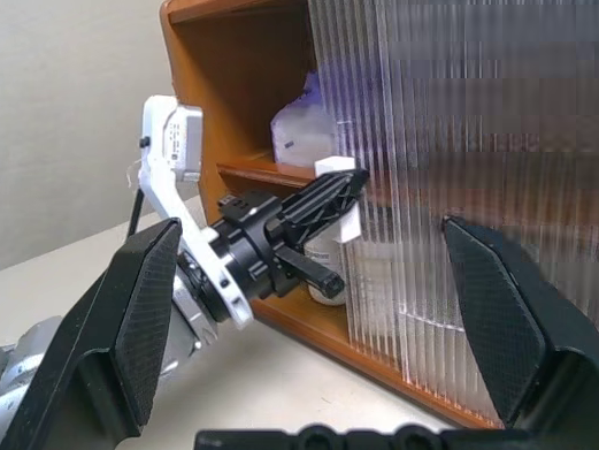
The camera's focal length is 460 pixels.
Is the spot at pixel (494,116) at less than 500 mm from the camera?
yes
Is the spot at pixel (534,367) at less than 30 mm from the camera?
no
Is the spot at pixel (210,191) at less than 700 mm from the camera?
yes
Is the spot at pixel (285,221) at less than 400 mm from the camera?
yes
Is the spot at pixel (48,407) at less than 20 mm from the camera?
no
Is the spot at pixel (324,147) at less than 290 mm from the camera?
no
